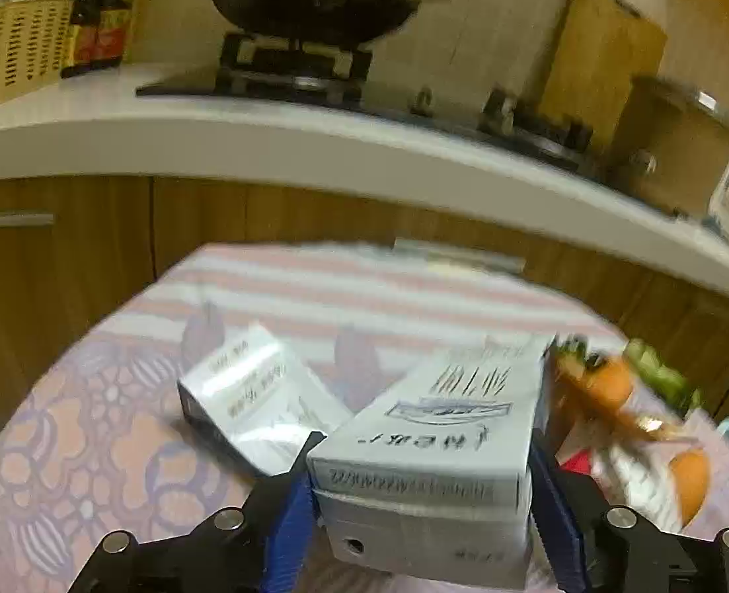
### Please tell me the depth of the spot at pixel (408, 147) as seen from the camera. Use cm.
Its depth is about 31.3 cm.

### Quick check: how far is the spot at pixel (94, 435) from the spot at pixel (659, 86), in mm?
They're about 868 mm apart.

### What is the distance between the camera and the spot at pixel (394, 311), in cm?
It's about 30.3 cm away.

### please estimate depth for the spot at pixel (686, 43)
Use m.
It's 0.705 m away.

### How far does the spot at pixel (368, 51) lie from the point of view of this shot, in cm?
Depth: 53.6 cm.

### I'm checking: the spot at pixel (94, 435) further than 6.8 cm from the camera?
yes

